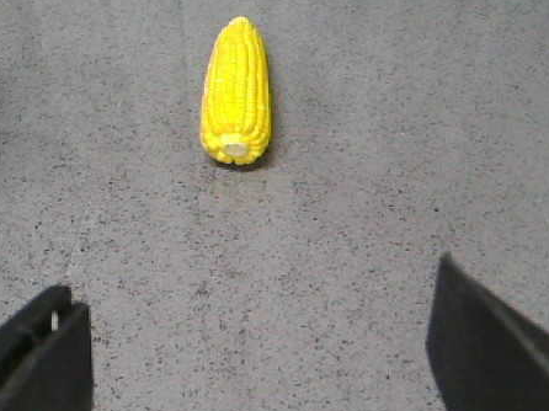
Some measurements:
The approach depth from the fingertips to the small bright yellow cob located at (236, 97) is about 0.327 metres.
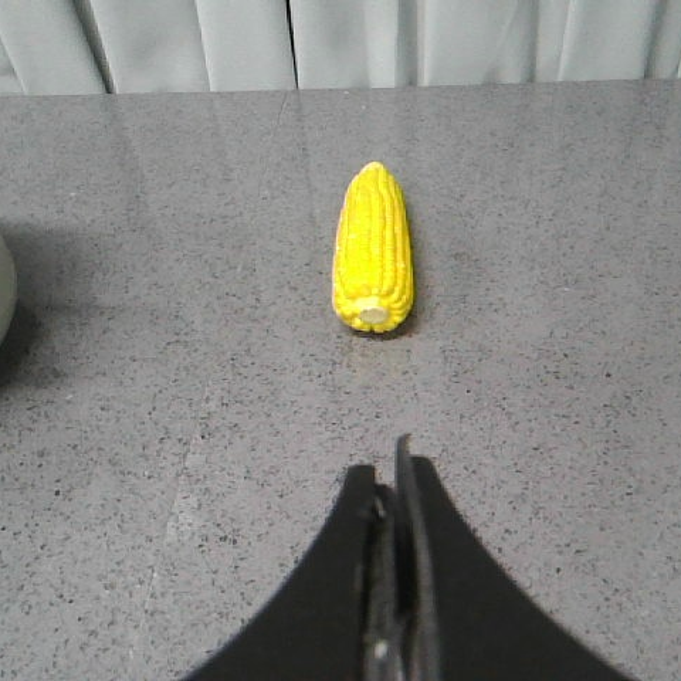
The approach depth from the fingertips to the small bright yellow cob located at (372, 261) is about 0.321 metres.
